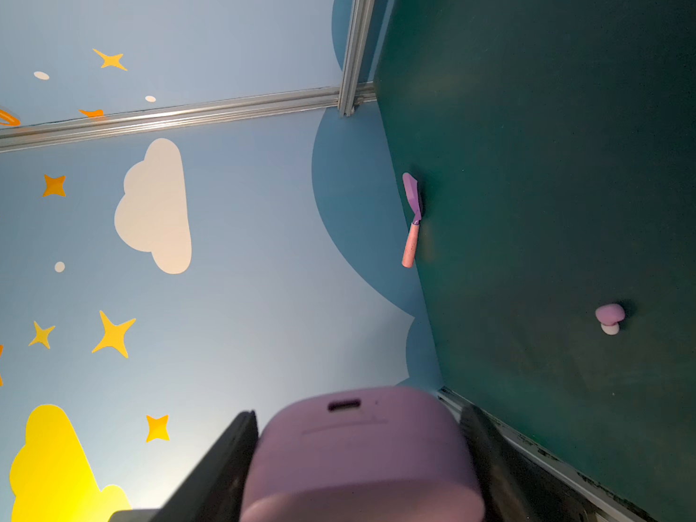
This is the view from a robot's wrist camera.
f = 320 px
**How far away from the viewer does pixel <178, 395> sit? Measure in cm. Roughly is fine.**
70

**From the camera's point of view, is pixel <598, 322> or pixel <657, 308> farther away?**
pixel <598, 322>

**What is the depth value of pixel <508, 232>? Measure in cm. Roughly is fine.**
40

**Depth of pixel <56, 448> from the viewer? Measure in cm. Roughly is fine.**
66

